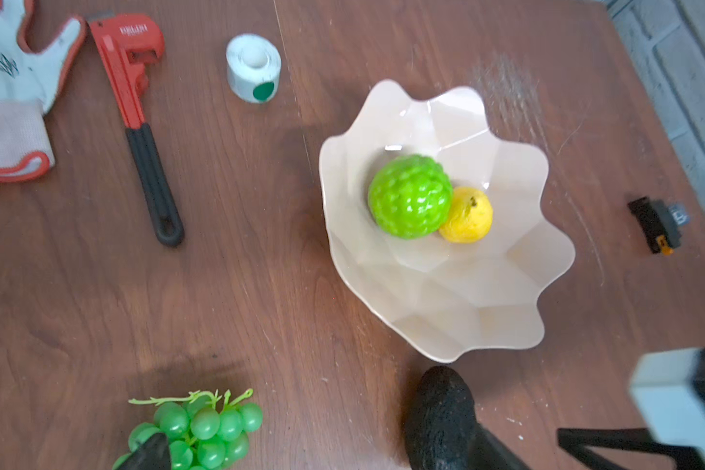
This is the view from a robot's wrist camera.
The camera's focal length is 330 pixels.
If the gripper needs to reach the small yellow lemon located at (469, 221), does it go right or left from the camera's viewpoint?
right

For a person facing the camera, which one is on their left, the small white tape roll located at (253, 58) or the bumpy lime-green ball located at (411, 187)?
the bumpy lime-green ball

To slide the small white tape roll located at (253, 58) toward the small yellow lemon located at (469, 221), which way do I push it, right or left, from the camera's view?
right

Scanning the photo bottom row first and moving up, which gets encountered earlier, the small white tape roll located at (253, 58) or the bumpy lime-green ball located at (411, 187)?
the bumpy lime-green ball

